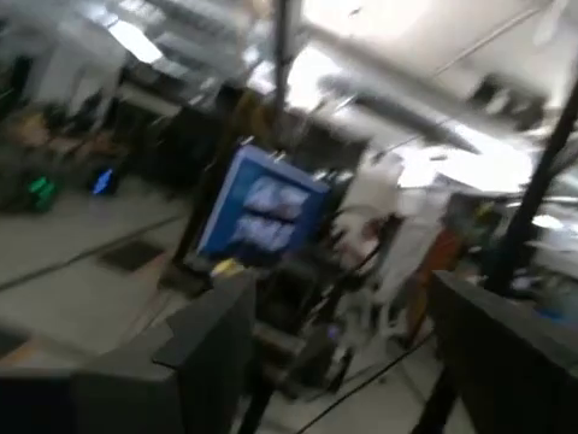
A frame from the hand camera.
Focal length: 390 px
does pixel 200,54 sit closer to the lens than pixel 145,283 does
no
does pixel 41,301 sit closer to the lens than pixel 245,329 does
no
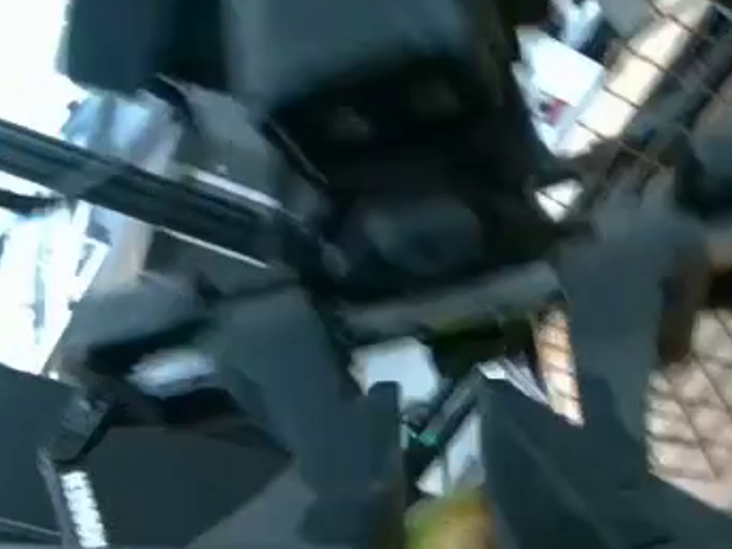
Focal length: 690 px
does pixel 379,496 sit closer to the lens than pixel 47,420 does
yes
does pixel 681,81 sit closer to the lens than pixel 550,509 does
no
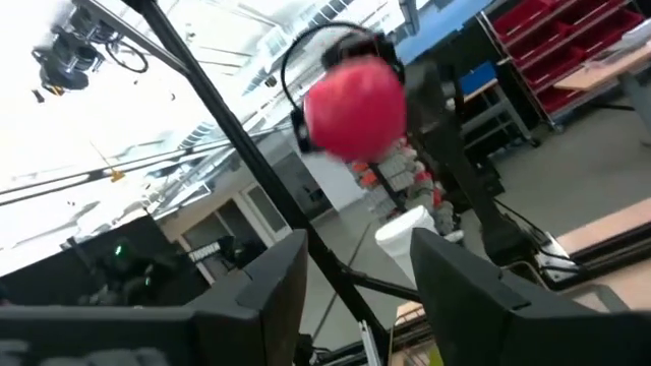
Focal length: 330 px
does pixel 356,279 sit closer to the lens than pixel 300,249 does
no
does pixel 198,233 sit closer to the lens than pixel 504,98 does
no
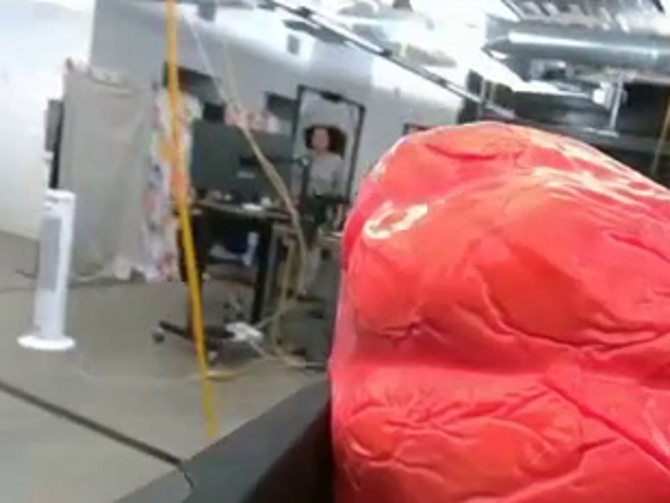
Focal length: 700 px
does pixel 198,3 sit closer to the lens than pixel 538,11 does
no
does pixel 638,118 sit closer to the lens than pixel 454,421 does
no
